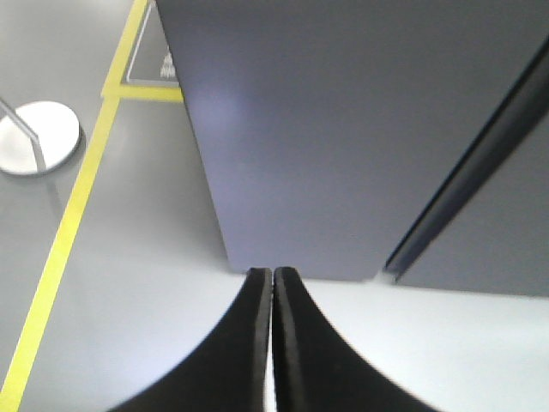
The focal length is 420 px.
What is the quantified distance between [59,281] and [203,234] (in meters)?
0.394

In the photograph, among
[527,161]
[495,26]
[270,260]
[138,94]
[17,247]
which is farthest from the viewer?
[138,94]

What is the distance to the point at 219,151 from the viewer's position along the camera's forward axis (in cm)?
61.2

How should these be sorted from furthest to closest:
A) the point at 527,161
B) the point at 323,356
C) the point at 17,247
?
the point at 17,247 > the point at 527,161 > the point at 323,356

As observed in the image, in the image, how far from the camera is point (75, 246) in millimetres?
1191

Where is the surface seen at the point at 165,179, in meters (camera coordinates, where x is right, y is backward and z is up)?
(-0.331, -1.297, 0.037)

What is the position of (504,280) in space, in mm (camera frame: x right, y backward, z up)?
(546, -1008, -209)

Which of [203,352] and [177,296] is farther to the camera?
[177,296]

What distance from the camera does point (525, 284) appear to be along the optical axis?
1022 millimetres

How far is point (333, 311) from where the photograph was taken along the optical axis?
3.564 ft

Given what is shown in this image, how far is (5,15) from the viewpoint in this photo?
5.535 feet

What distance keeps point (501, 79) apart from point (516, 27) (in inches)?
2.84

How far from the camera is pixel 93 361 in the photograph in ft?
3.378

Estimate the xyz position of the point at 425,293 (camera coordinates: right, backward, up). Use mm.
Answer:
(395, -1111, -267)

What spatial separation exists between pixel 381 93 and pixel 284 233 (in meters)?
0.430

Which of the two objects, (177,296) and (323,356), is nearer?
(323,356)

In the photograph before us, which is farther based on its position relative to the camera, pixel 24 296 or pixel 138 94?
pixel 138 94

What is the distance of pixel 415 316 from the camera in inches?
42.53

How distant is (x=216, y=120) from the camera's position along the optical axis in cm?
55.0

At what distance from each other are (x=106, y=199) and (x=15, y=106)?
0.528 metres

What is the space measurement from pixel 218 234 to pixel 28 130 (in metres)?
0.664

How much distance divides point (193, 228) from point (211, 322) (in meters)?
0.276

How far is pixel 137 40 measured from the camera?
159.9 centimetres
